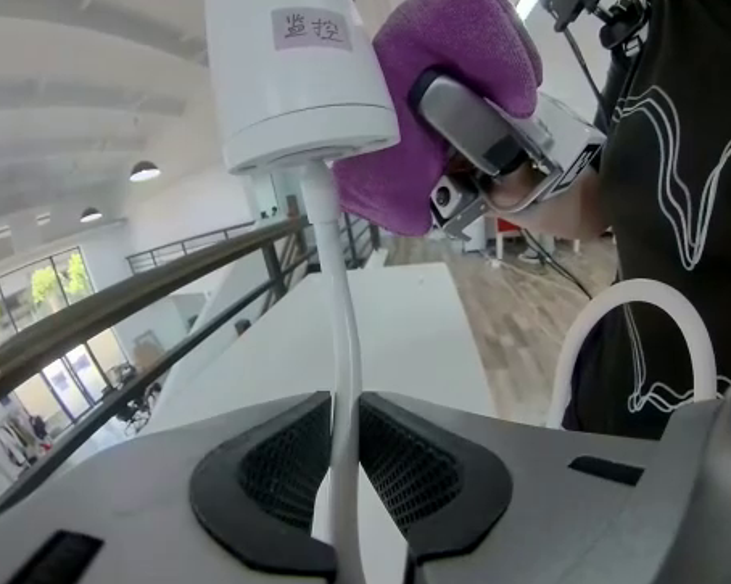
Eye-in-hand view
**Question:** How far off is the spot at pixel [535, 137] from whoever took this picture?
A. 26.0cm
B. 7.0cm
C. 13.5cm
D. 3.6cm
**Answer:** C.

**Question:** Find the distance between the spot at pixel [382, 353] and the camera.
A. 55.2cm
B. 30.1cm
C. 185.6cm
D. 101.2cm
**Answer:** A.

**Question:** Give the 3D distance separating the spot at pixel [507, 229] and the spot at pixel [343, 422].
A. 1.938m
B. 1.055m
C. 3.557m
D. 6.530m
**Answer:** C.

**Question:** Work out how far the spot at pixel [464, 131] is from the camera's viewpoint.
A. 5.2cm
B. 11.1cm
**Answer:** B.

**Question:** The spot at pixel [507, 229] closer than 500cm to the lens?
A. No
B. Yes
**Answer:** B.

